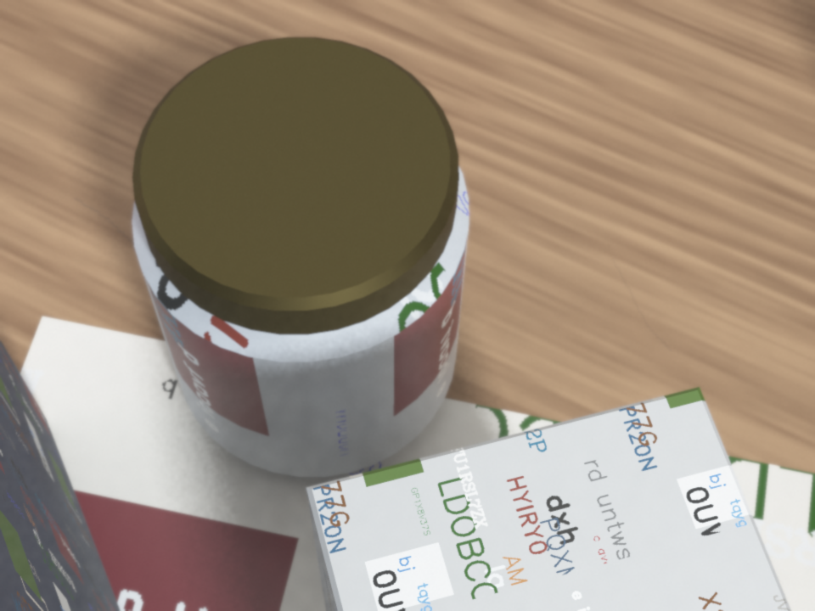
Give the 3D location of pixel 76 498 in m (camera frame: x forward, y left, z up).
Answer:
(0.355, 0.086, -0.050)

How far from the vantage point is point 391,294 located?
28.5 cm

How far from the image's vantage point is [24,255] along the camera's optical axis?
1.283 feet

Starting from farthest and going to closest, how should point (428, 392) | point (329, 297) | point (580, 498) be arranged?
point (428, 392) > point (329, 297) > point (580, 498)

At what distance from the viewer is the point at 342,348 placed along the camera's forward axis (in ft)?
0.958

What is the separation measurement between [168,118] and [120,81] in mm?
132

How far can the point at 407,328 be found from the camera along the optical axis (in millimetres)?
297

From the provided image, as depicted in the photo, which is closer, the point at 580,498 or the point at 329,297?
the point at 580,498

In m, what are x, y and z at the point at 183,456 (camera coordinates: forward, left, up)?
(0.363, 0.060, -0.040)

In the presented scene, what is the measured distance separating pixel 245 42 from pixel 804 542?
223 mm

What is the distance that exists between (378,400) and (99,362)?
0.313 feet

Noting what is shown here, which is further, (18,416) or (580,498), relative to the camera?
(18,416)

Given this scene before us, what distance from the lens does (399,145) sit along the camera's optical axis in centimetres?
29.4

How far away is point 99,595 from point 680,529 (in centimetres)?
14.5

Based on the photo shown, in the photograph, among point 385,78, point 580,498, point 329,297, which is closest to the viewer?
point 580,498

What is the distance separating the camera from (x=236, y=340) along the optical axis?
292 millimetres

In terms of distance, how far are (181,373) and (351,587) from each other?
141 mm

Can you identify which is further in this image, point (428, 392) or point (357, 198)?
point (428, 392)

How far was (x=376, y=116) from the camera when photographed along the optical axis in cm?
29.7

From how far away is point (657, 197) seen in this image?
40.2cm

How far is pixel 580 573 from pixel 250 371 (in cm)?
11.3

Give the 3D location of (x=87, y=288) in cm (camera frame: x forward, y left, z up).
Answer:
(38.6, 9.1, 0.5)

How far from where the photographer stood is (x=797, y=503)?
1.175 ft
